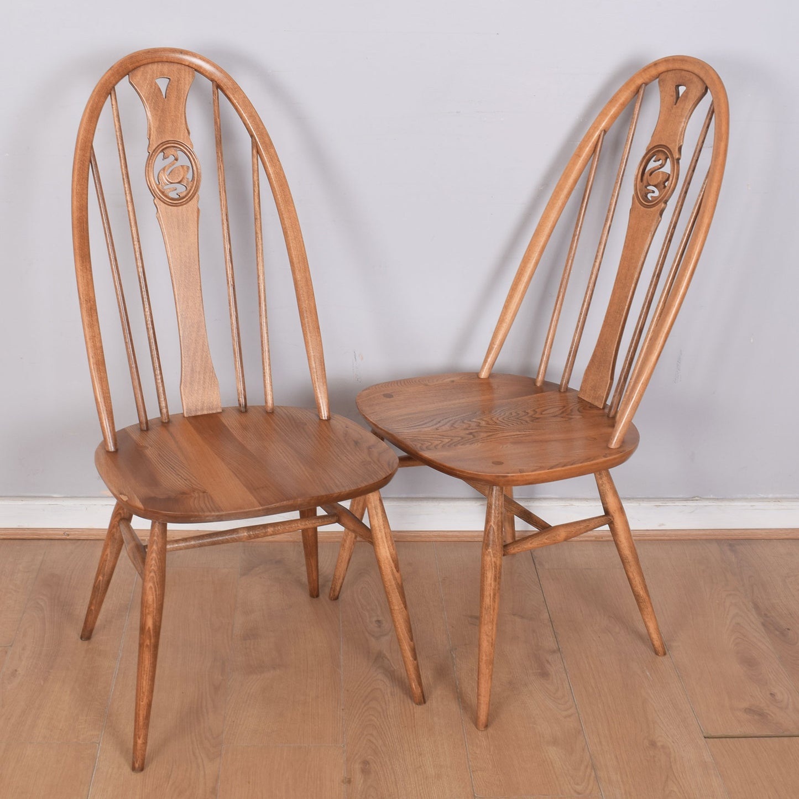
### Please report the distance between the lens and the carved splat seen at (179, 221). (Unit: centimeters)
About 185.7 cm.

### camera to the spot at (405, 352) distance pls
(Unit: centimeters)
About 209.7 cm.

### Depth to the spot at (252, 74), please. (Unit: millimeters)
About 1897 mm.

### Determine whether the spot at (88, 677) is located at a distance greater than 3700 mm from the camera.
No.

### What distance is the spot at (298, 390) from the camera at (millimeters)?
About 2111 mm.

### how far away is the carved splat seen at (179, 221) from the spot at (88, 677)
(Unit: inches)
About 26.7 in.

